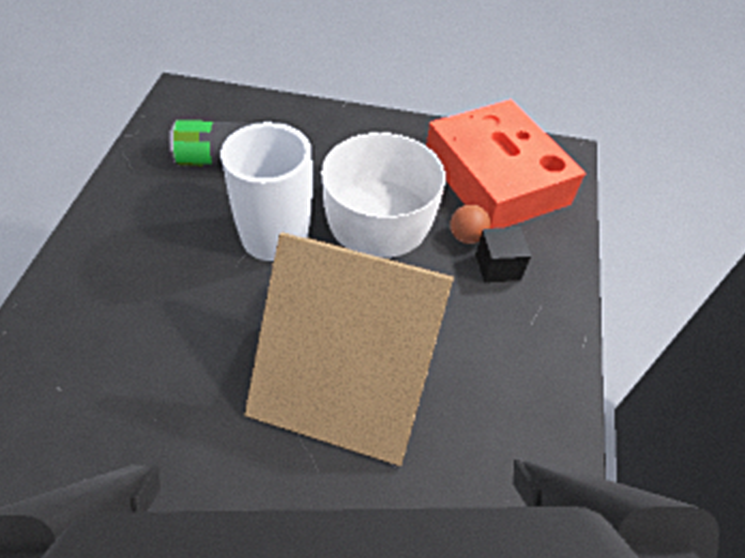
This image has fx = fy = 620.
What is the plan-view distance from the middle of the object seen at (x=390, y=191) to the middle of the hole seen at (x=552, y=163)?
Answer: approx. 8.0 in
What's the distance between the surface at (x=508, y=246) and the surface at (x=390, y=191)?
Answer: approx. 6.5 in
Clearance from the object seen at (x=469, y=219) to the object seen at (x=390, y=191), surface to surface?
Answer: approx. 0.7 in
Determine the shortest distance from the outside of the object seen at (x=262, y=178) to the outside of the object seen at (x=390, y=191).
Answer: approx. 0.6 in
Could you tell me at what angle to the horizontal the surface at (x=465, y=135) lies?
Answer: approx. 0°
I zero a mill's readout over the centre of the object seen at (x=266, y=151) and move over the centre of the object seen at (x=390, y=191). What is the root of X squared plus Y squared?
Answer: approx. 4.8 in
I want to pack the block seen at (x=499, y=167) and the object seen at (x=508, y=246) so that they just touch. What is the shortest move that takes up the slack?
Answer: approx. 1.2 in
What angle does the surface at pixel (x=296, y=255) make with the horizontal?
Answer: approx. 52°
